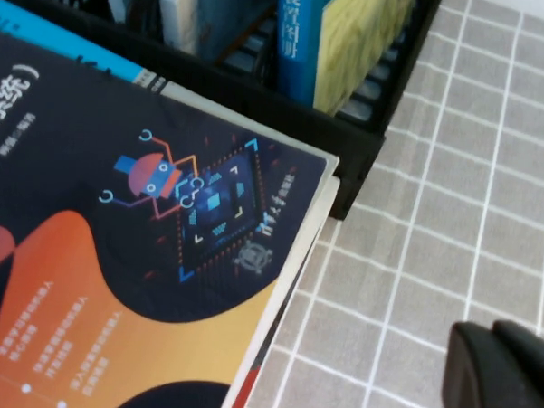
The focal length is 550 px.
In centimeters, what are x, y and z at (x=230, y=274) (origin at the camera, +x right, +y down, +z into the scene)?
(-1.8, 3.1, 24.0)

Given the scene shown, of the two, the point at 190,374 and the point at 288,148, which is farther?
the point at 288,148

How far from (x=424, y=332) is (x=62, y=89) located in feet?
0.83

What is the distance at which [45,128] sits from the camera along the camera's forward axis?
10.46 inches

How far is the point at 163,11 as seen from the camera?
345 mm

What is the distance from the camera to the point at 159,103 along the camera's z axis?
27.9cm

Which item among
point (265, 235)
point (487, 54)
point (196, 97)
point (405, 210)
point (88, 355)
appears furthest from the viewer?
point (487, 54)

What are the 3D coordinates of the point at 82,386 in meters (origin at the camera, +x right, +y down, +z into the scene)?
(-0.072, 0.070, 0.209)

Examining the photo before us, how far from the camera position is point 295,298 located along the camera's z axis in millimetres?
343

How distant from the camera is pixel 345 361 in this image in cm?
32.8

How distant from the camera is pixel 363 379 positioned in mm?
324

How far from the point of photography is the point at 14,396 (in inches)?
8.06

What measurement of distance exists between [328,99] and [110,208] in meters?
0.19

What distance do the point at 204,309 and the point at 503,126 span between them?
31.8cm

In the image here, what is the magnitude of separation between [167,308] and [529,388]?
16.5 cm

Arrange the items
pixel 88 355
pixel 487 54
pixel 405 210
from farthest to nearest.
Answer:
pixel 487 54 > pixel 405 210 > pixel 88 355

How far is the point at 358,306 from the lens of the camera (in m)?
0.35

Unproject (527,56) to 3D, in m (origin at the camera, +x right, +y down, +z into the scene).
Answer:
(0.221, -0.128, 0.484)

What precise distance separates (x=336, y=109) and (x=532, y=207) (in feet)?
0.53

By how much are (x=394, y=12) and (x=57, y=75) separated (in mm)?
265

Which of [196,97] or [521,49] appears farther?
[521,49]

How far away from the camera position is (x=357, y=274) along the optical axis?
0.36m
